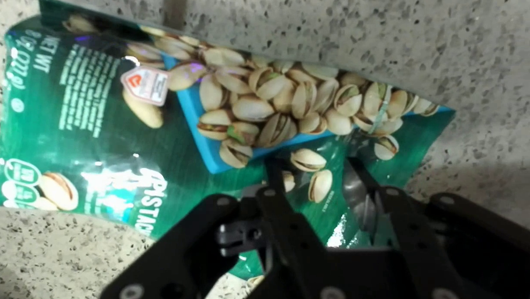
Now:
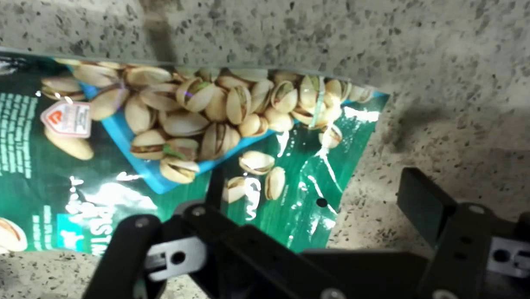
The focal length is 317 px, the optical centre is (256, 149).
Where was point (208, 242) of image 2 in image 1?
on the gripper
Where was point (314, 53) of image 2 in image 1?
hidden
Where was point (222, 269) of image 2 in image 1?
on the gripper
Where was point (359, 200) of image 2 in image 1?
hidden
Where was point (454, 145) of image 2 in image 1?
hidden
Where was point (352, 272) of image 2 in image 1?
on the gripper
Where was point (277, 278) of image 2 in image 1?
on the gripper
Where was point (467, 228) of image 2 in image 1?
on the gripper
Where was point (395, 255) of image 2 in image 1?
on the gripper
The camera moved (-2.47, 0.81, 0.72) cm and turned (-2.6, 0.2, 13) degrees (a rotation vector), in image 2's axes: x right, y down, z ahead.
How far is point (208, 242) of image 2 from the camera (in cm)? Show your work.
Same point in image 1: it moves with the camera, so can't triangulate
Depth ≈ 9.9 cm
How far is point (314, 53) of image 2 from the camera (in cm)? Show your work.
Same point in image 1: hidden, so can't triangulate
Depth ≈ 16.5 cm
